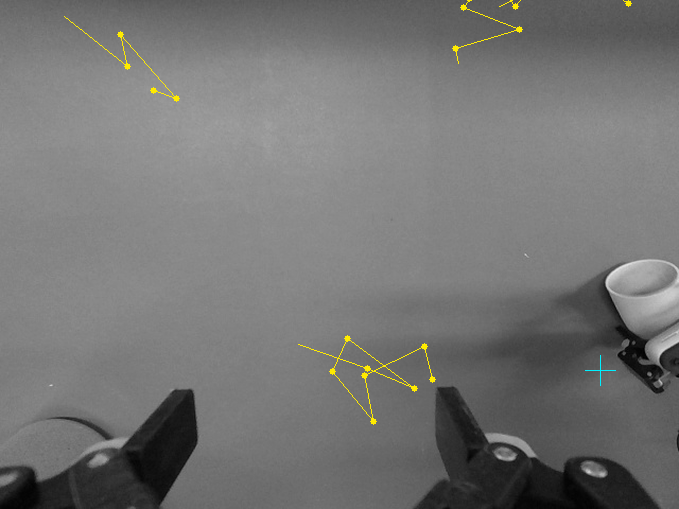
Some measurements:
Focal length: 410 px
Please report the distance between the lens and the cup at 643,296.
The camera sees the cup at 643,296 at a depth of 51.6 cm.
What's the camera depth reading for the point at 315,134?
In camera coordinates, the point at 315,134 has a depth of 54.8 cm.
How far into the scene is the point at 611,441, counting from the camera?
The camera is separated from the point at 611,441 by 59.9 cm.
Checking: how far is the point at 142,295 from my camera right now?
The range from the camera to the point at 142,295 is 59.1 cm.
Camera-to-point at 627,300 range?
The point at 627,300 is at a depth of 53.0 cm.
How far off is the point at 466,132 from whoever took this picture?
The picture puts the point at 466,132 at a depth of 54.0 cm.
